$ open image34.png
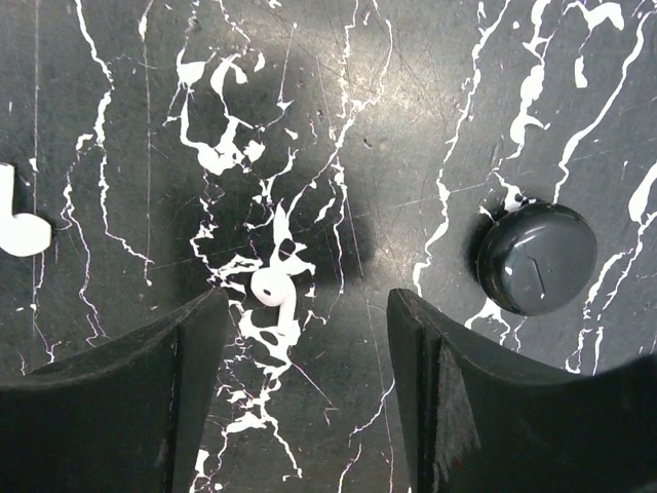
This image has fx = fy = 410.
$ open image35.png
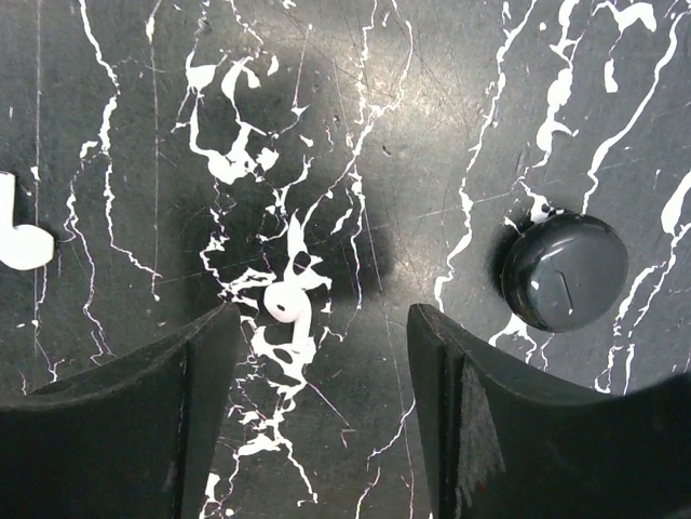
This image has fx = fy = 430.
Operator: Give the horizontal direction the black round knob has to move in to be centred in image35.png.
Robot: Left.
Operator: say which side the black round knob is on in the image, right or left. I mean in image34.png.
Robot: Right.
